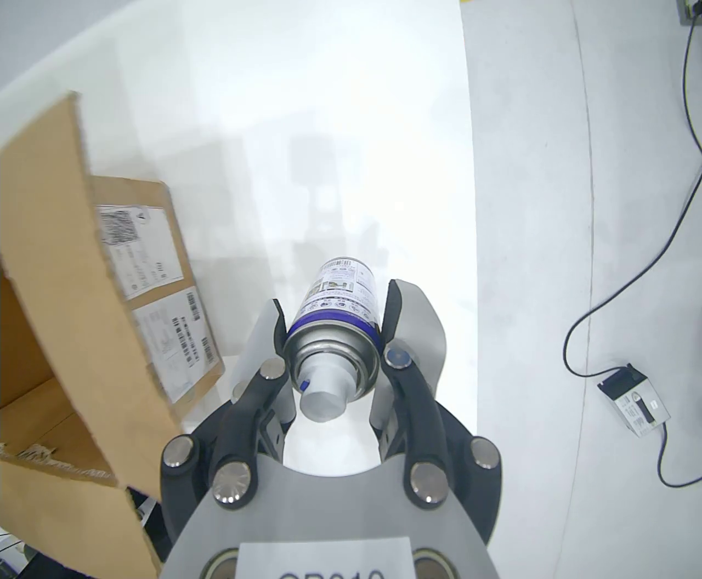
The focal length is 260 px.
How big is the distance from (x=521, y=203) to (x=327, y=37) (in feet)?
2.51

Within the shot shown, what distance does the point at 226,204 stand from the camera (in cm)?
27.0

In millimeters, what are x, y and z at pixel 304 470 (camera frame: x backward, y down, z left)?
(-371, 257, 68)

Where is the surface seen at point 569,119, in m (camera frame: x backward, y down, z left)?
(-0.699, -0.483, -0.615)

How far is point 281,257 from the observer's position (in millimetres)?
282

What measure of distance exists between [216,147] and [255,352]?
0.819 feet

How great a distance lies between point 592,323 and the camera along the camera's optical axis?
821 mm

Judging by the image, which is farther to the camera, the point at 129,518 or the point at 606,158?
the point at 606,158

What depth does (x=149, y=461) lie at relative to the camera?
0.18 m

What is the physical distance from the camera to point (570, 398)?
0.90 metres

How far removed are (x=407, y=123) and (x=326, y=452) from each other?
403 mm

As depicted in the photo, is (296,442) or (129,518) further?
(296,442)

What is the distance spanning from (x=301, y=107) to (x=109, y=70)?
21.1 centimetres

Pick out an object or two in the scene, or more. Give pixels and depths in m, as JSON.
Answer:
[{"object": "white bench", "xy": [306, 137], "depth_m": 0.244}, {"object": "small power adapter", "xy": [633, 403], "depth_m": 0.764}, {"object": "spray can", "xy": [340, 328], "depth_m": 0.098}, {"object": "floor", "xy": [526, 163], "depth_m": 0.742}]

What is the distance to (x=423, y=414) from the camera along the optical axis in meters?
0.07

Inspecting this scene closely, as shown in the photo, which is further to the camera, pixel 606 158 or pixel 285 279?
pixel 606 158

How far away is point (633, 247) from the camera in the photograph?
0.76 meters

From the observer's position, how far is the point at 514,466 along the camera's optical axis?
1.00 meters
